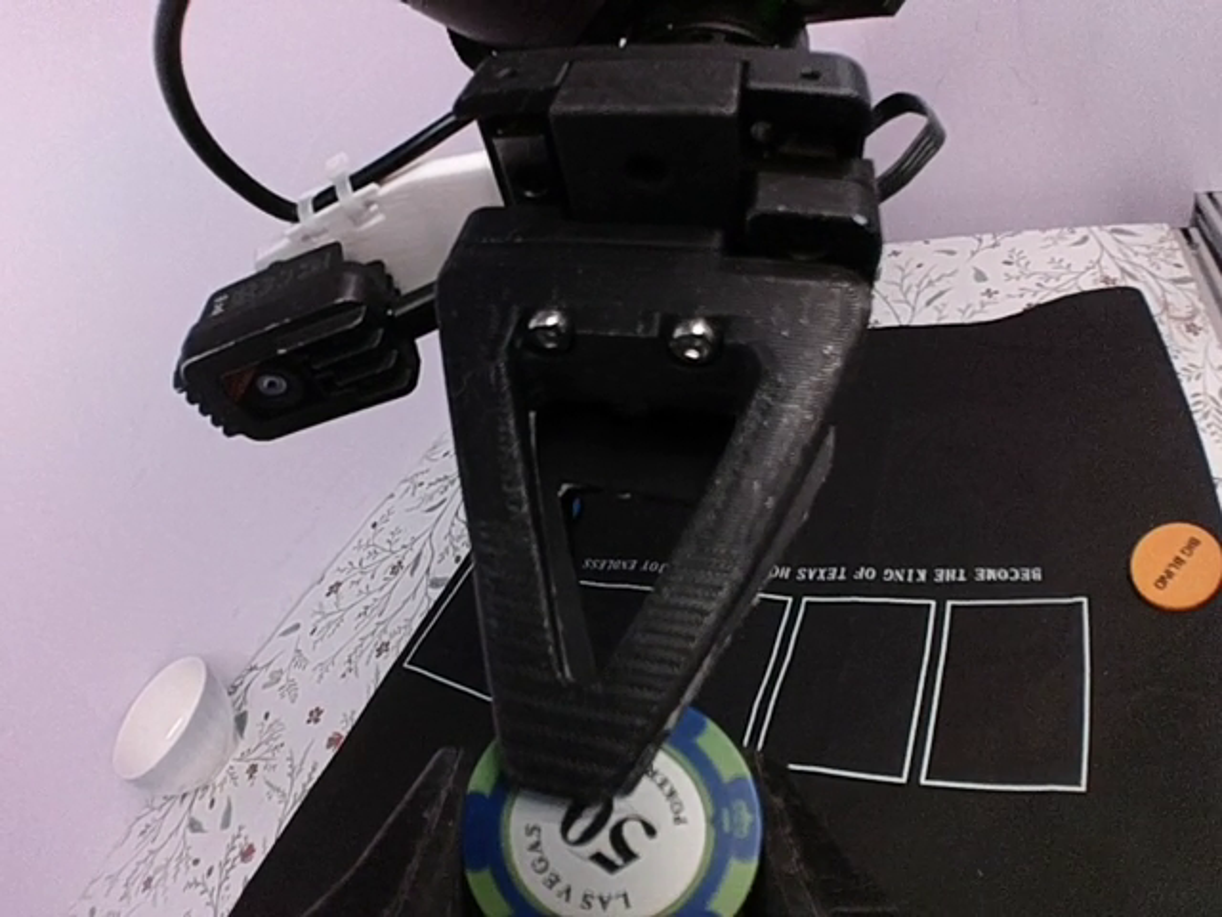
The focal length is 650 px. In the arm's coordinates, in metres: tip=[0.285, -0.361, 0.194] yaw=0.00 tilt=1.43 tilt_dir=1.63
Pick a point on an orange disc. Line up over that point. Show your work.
Orange disc: pixel (1159, 554)
Going straight down, the gripper lands at: (607, 779)
Offset right in the picture ≈ 0.210 m
Offset up in the picture ≈ 0.112 m
Picture right, in the arm's axes = (cos(yaw), sin(yaw)) = (cos(0.00), sin(0.00)) = (1.000, 0.000)
Picture up, in the arm's axes = (-sin(yaw), cos(yaw)) = (0.000, 1.000)
Move = offset right · picture right + offset up · picture up = 0.210 · (1.000, 0.000) + 0.112 · (0.000, 1.000) = (0.210, 0.112) m
New position = tip + move = (0.285, -0.361) + (0.210, 0.112) = (0.495, -0.249) m
Length of the move = √(0.210² + 0.112²) = 0.238 m
Lined up to begin with (within 0.02 m)? 0.238 ≥ 0.02, so no
